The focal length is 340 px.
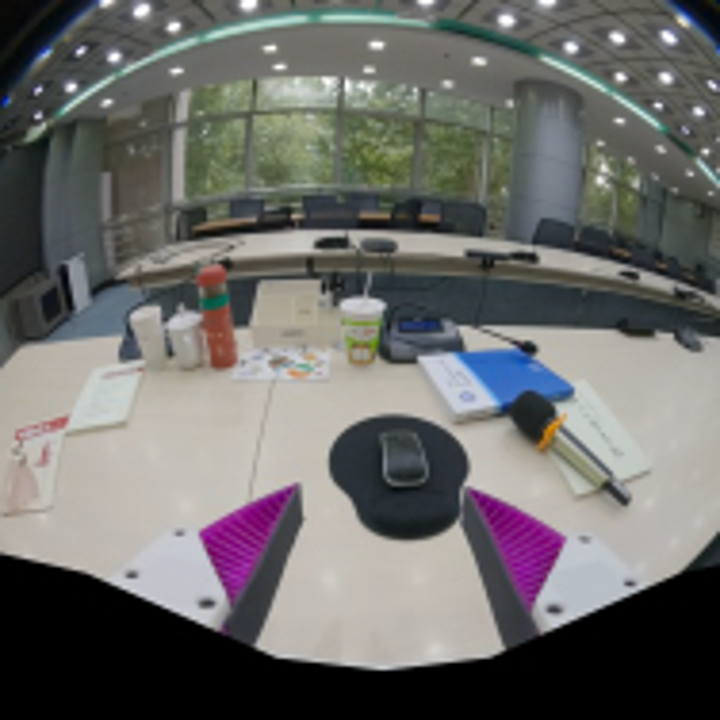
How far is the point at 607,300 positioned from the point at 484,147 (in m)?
3.775

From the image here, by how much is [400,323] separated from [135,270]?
72.41 inches

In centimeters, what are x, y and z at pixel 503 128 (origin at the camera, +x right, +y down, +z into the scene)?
(248.3, -421.2, 452.2)

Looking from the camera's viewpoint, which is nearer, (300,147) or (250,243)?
(250,243)

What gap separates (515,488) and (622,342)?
875mm

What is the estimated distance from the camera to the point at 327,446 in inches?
20.26

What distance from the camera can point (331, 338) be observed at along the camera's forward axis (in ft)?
2.635

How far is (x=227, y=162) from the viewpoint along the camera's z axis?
4.418 metres

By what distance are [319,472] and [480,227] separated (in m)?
3.225

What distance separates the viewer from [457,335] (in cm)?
79.3

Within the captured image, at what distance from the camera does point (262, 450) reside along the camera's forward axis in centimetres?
50.1

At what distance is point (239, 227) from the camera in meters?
3.377

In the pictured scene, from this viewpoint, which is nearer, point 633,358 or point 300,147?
point 633,358

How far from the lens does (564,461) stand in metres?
0.456

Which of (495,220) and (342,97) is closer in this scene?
(342,97)

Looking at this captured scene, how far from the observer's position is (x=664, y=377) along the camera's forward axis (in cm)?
70.4

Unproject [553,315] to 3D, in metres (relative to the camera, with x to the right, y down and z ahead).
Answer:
(1.826, -0.431, 2.793)

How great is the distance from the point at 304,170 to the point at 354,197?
101.5 centimetres

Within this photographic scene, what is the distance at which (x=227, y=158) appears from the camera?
14.377ft

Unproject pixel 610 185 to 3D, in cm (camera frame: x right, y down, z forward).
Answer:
(538.7, -390.5, 497.0)

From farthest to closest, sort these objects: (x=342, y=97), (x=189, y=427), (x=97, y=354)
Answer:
(x=342, y=97)
(x=97, y=354)
(x=189, y=427)

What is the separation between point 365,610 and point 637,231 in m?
9.290

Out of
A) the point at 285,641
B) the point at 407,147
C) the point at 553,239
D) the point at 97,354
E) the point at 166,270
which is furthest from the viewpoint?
the point at 407,147
